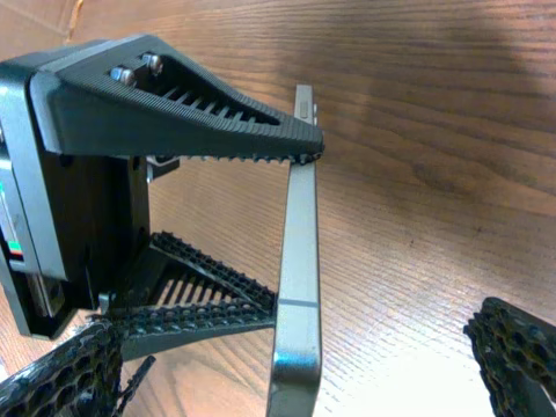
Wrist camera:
point (364, 117) z distance from camera: 26.4 centimeters
deeper object, point (115, 286) vs point (260, 229): point (260, 229)
farther from lens, point (218, 174) or point (105, 251): point (218, 174)
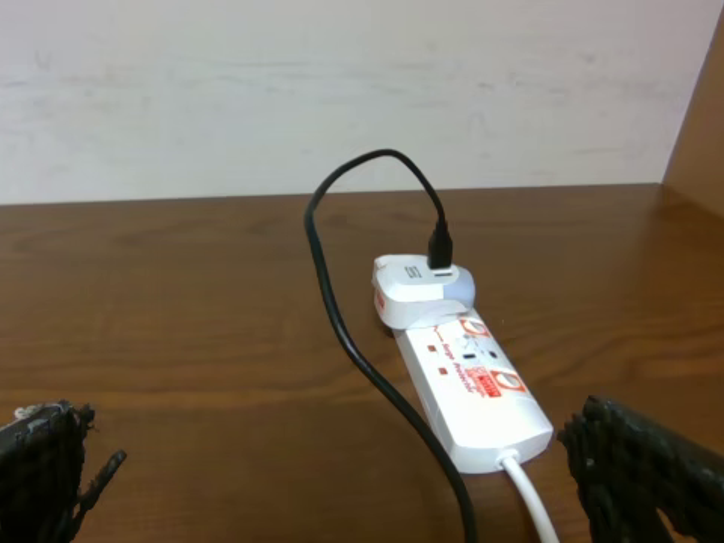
point (671, 207) z distance from camera: 64.3 centimeters
deeper object, point (39, 276) vs point (258, 124): point (258, 124)
farther from lens, point (423, 228) or point (383, 477): point (423, 228)
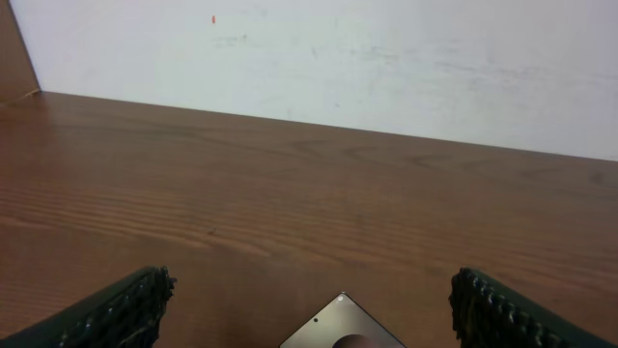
point (549, 238) z distance from camera: 39.0 centimeters
farther from lens, point (72, 101) or point (560, 289): point (72, 101)
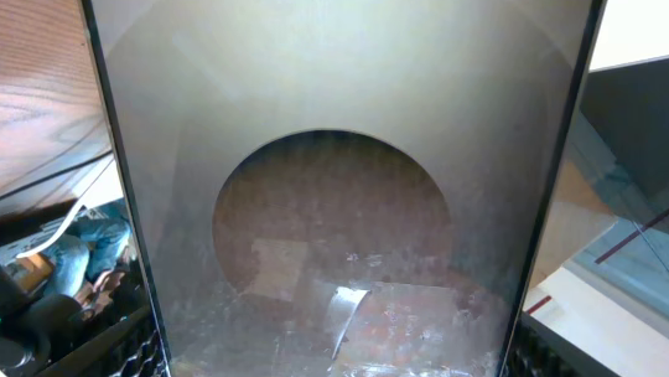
point (311, 60) z distance from camera: 6.8 centimeters
farther from lens, point (622, 180) or point (506, 336): point (622, 180)
